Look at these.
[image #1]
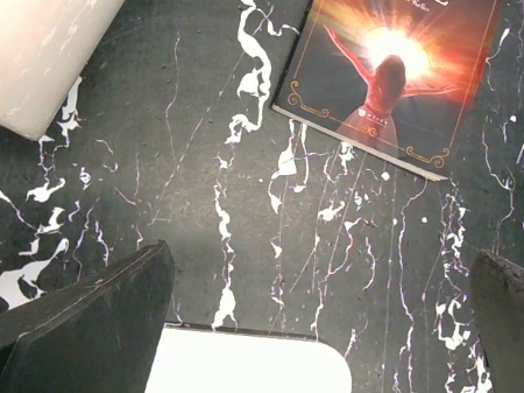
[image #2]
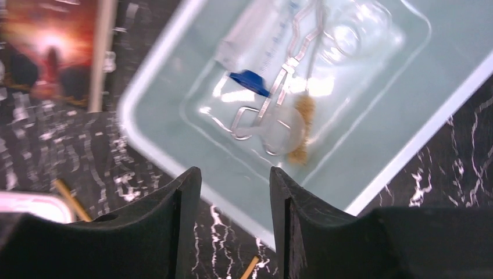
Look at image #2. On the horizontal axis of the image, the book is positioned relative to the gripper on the left.
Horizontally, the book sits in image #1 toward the right.
